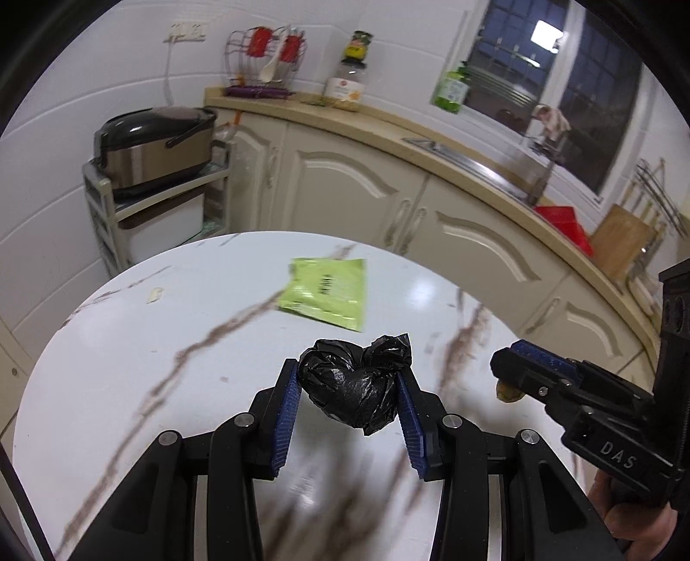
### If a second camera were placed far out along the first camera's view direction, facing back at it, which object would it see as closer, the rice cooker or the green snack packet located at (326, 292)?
the rice cooker

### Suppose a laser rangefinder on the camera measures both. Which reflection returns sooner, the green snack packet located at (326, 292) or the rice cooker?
the green snack packet

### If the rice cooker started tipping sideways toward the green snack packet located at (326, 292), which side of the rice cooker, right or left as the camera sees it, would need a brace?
right

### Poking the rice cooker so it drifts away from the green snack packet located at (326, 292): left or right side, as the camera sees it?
right

